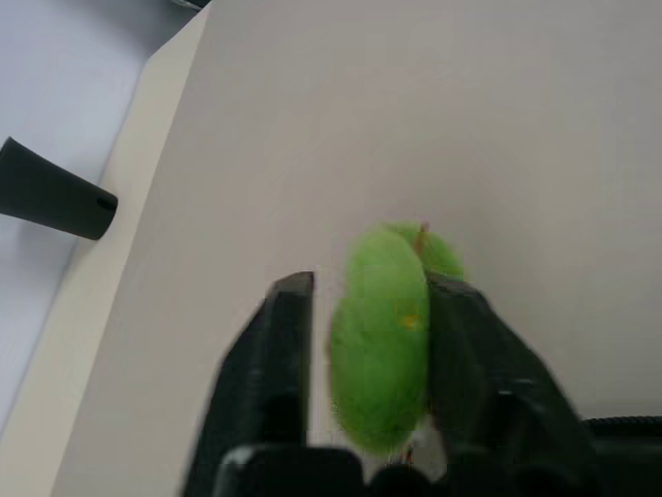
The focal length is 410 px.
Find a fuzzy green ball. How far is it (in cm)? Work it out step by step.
Pixel: (383, 343)
Endpoints: (331, 321), (428, 347)
Apparent span = √((428 - 331)² + (347 - 321)²) = 100 px
Physical span ≈ 2.2 cm
Distance from the camera = focal length × physical span / apparent span = 410 × 2.2 / 100 = 9.0 cm
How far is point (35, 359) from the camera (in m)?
0.524
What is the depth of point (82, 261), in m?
0.546
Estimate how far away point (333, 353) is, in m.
0.092
